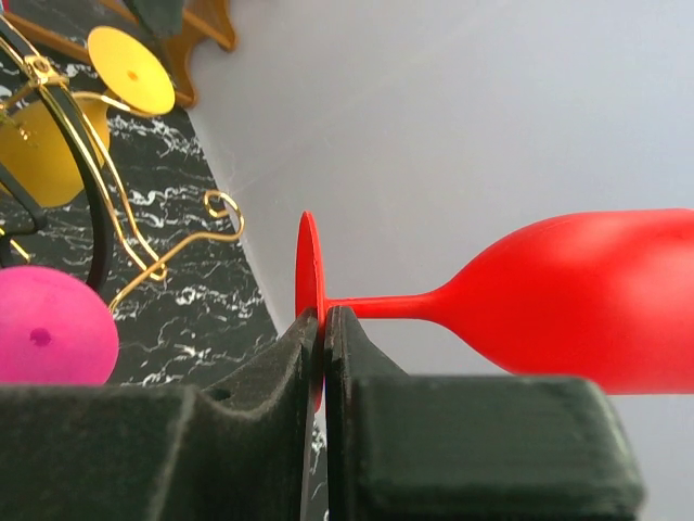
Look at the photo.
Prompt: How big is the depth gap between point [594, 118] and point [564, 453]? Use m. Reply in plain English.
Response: Relative to the camera, point [594, 118] is deeper than point [564, 453] by 0.573 m.

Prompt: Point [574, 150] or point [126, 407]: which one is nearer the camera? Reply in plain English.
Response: Looking at point [574, 150] and point [126, 407], the camera sits closer to point [126, 407].

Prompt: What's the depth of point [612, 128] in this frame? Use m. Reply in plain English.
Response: The range from the camera to point [612, 128] is 0.597 m.

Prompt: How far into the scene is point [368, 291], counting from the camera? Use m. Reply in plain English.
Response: In this image, the depth of point [368, 291] is roughly 0.756 m.

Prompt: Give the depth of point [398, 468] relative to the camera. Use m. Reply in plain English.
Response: Measured from the camera, point [398, 468] is 0.030 m away.

